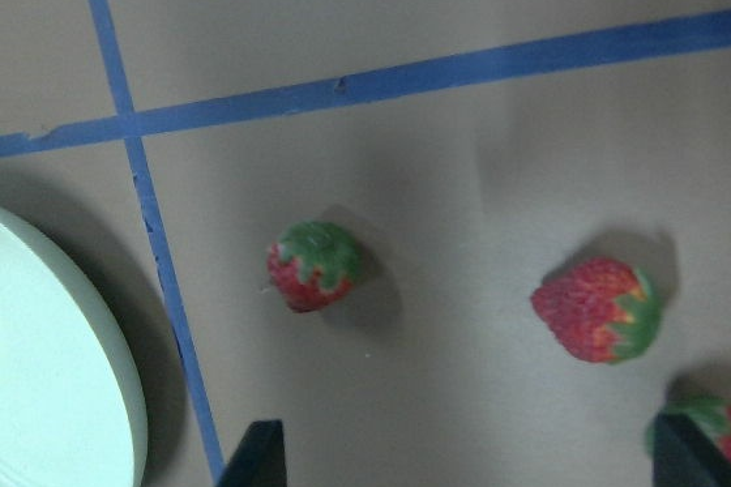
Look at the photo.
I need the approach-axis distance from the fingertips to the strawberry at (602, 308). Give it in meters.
The approach depth from the fingertips to the strawberry at (602, 308) is about 0.012 m.

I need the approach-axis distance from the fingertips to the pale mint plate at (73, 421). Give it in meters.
The approach depth from the fingertips to the pale mint plate at (73, 421) is about 0.134 m.

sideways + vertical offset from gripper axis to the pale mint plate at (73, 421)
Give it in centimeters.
To line the gripper up with the pale mint plate at (73, 421) in its own frame, it should move 18.7 cm to the left and 6.0 cm down.

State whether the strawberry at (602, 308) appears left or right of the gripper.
To center on the strawberry at (602, 308), the arm must translate right.

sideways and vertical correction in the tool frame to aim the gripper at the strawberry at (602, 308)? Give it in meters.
The sideways and vertical offset from the gripper's axis to the strawberry at (602, 308) is 0.038 m to the right and 0.031 m up.

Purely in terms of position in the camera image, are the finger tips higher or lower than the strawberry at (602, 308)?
The finger tips are lower in the camera image.

